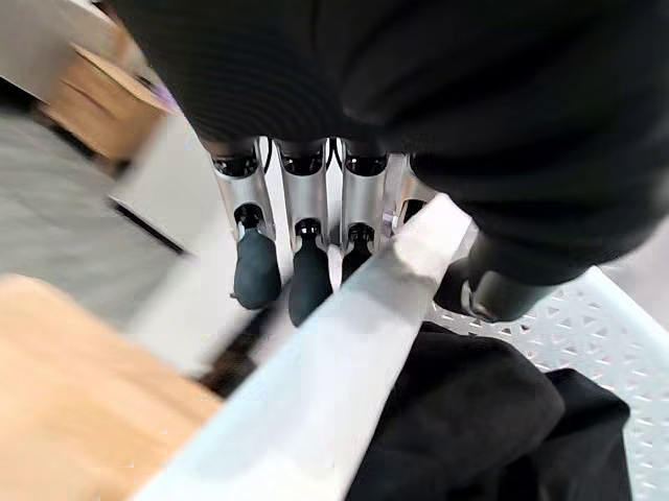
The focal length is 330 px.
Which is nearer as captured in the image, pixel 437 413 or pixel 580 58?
pixel 580 58

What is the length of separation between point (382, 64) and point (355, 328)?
47 millimetres

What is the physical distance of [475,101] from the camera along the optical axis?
51mm

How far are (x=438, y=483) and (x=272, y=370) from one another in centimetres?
6.9

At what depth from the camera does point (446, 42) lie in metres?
0.04

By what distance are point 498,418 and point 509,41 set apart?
4.23 inches

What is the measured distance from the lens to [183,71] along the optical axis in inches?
2.42

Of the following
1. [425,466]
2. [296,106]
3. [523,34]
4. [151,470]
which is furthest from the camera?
[151,470]

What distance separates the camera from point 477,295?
80mm

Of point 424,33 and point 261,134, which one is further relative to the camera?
point 261,134

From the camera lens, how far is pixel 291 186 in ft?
0.42

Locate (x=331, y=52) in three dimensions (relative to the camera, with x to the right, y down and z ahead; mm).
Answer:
(-1, -34, 51)

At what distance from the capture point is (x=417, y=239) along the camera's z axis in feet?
0.32

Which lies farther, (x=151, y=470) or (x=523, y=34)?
(x=151, y=470)

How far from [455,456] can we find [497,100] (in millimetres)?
97

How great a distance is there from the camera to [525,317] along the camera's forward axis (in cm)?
18.1

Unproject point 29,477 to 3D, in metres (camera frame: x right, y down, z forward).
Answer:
(-0.214, 0.144, 0.222)

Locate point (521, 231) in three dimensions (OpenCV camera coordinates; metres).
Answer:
(0.033, -0.007, 0.060)

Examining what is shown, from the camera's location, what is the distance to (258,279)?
113 mm

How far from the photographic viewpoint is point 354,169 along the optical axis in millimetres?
114

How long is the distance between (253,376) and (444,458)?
0.233 ft

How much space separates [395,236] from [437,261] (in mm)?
14

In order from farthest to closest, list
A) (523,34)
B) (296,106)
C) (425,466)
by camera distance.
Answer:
(425,466) > (296,106) > (523,34)
